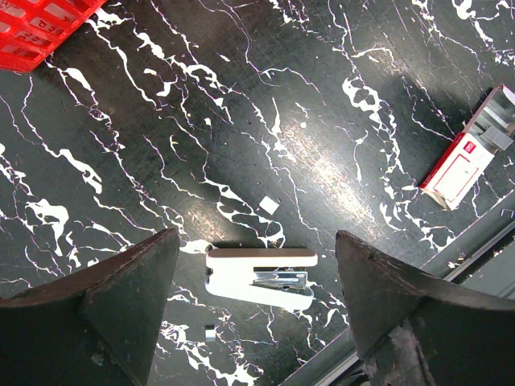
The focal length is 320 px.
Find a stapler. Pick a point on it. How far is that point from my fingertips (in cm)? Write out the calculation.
Where the fingertips would meet: pixel (254, 236), depth ≈ 14.9 cm
Stapler: pixel (265, 277), depth ≈ 29.5 cm
Ahead = object depth - fingertip depth = 29.5 - 14.9 = 14.6 cm
Right of the fingertips ≈ 0.9 cm
Down from the fingertips ≈ 5.7 cm
Straight-line distance = √(ahead² + right² + down²) = √(14.6² + 0.9² + 5.7²) = 15.7 cm
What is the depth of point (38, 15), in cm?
21.9
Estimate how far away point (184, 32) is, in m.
0.282
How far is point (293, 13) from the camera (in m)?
0.286
